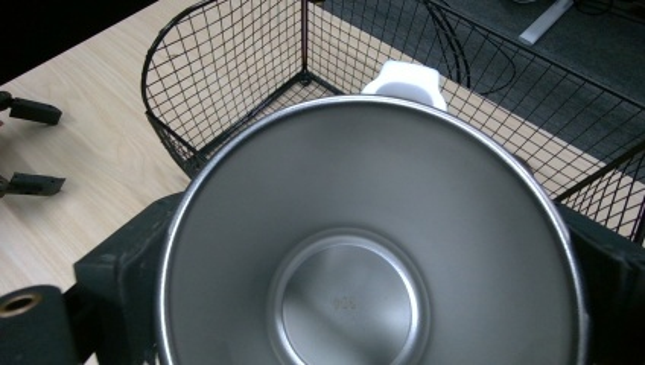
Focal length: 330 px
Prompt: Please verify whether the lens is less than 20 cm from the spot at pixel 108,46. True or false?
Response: false

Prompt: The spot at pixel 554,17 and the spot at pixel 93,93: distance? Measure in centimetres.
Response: roughly 178.3 cm

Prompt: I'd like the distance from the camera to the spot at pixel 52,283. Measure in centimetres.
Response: roughly 30.1 cm

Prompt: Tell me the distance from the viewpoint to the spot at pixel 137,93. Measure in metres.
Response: roughly 0.413 m

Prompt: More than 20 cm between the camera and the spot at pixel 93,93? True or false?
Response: true

